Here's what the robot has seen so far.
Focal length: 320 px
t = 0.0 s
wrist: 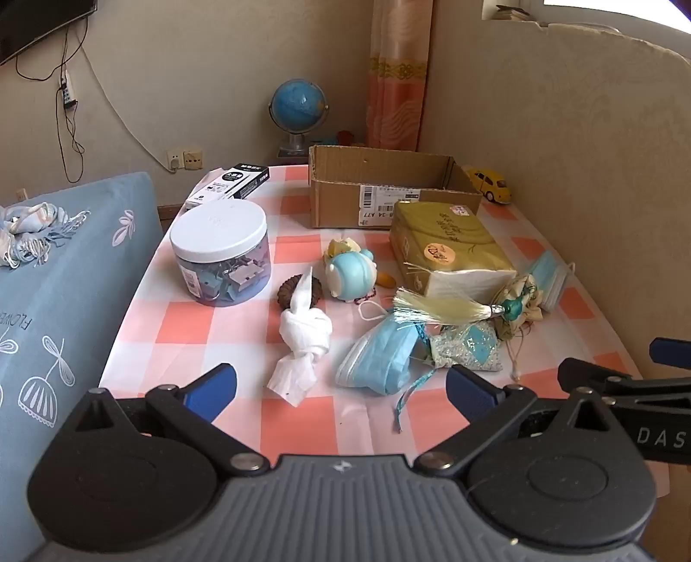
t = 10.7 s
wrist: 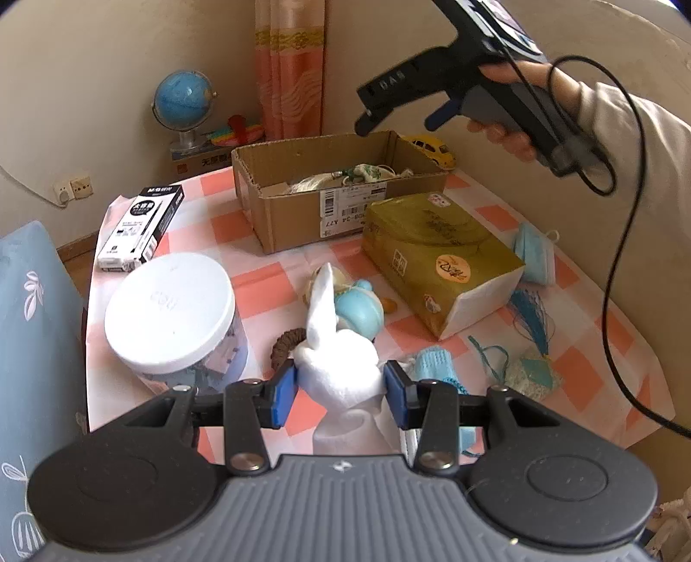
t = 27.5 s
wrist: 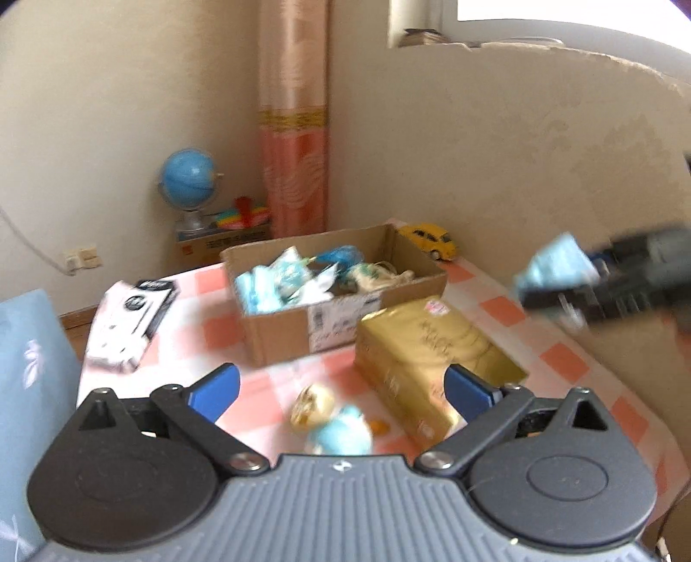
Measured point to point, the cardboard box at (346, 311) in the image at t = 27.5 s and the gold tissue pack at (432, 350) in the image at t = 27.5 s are 9.4 centimeters apart.
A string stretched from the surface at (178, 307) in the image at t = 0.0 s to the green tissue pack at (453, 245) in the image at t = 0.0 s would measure 28.5 centimeters.
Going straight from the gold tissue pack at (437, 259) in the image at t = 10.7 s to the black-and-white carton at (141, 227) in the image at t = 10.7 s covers 32.9 centimeters.
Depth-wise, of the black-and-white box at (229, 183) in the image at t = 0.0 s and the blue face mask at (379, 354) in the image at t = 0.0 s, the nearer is the blue face mask.
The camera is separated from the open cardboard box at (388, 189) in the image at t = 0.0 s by 37.4 centimeters.
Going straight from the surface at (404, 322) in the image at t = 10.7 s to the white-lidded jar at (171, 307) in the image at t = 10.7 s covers 19.1 centimeters.
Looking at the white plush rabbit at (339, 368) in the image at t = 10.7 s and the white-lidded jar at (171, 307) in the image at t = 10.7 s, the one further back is the white-lidded jar.
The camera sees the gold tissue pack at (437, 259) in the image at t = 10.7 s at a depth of 24.8 centimeters.
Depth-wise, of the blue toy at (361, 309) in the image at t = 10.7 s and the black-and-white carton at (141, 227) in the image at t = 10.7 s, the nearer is the blue toy.
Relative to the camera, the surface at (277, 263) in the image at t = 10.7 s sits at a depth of 32.3 centimeters.
